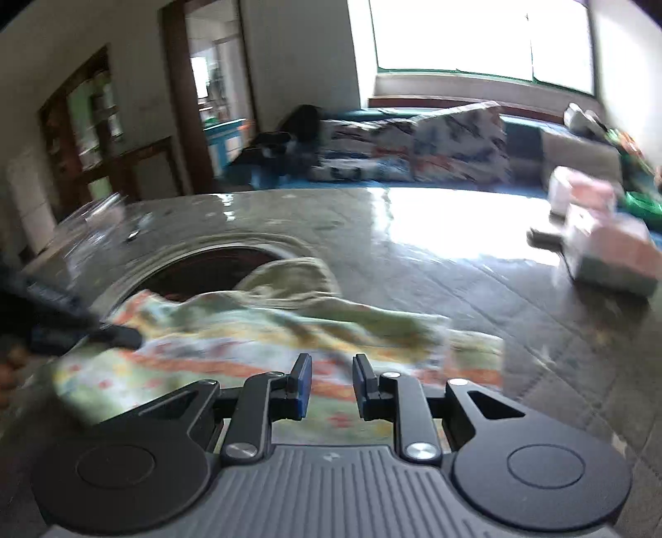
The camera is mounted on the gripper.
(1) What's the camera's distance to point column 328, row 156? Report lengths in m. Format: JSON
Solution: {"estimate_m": 1.73}
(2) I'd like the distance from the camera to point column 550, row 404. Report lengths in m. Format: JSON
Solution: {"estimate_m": 0.15}
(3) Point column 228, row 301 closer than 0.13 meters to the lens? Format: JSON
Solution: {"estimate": false}
